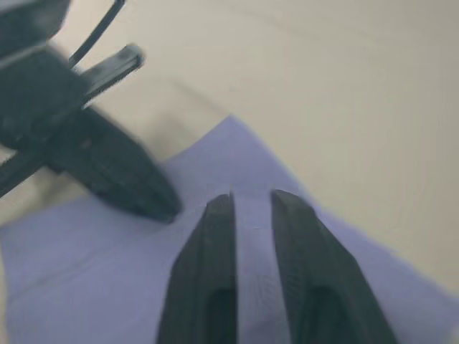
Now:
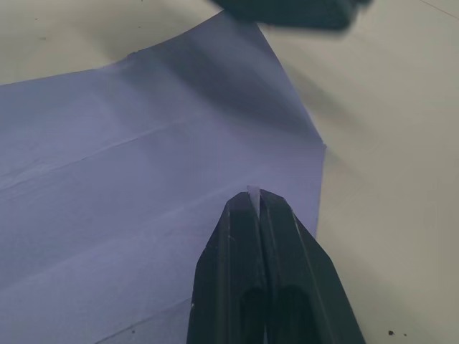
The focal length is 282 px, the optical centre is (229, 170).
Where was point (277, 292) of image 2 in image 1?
on the gripper
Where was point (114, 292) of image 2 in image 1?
out of view
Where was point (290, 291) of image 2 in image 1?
on the gripper
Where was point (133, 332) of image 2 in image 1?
out of view
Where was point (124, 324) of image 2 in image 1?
out of view
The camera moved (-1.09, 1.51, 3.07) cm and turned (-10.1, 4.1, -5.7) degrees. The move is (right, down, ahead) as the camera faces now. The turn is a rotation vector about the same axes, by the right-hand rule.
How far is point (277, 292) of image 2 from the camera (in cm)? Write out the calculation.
Same point in image 1: it moves with the camera, so can't triangulate
Estimated depth ≈ 5.8 cm
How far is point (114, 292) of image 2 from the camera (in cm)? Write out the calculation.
Same point in image 1: out of view, so can't triangulate
Estimated depth ≈ 8.8 cm
